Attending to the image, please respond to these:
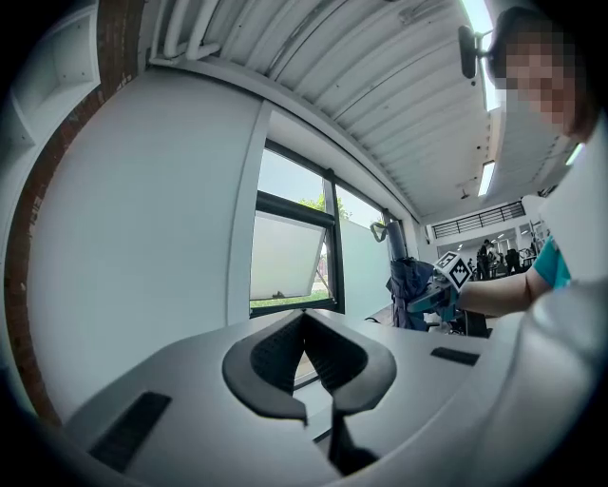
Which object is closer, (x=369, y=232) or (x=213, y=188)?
(x=213, y=188)

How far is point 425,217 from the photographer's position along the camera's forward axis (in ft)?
12.177

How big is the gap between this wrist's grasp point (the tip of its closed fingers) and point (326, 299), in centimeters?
124.6

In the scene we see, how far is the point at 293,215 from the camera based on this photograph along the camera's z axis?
1.220m

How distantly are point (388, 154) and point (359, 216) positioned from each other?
3.367 ft

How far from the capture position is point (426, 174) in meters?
1.990

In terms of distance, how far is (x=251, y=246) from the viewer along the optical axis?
0.642 m

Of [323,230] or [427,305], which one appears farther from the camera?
[323,230]

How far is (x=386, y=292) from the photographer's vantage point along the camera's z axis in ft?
6.996

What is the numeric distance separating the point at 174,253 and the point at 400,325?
778 millimetres

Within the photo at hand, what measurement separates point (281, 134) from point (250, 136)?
58.0cm

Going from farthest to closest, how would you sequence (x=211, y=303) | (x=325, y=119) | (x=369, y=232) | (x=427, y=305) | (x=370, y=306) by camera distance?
1. (x=369, y=232)
2. (x=370, y=306)
3. (x=325, y=119)
4. (x=211, y=303)
5. (x=427, y=305)

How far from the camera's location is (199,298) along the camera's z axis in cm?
47.1

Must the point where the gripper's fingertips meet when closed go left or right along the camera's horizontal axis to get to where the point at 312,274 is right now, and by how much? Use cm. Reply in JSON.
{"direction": "right", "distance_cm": 7.8}

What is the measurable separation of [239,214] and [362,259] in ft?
5.455

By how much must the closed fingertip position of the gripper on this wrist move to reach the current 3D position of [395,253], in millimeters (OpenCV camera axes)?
(217, -25, 205)

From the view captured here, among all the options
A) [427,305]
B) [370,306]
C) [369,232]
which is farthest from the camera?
[369,232]

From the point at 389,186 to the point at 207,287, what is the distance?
2.695 m

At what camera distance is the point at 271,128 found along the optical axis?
1.125 metres

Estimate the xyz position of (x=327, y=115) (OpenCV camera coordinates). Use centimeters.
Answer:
(25.9, -137.7, 125.8)

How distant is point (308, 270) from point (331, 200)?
82.1 centimetres

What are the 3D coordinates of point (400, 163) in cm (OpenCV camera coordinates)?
(153.1, -124.4, 185.1)

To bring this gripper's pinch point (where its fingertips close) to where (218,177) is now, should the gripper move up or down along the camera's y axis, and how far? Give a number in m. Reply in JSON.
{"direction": "up", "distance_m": 0.369}

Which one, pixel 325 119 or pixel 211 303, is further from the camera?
pixel 325 119

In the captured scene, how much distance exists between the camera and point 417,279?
0.266 m

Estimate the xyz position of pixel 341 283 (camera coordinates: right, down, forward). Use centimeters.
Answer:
(37.2, 41.4, 134.9)

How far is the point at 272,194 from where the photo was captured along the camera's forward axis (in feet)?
3.618
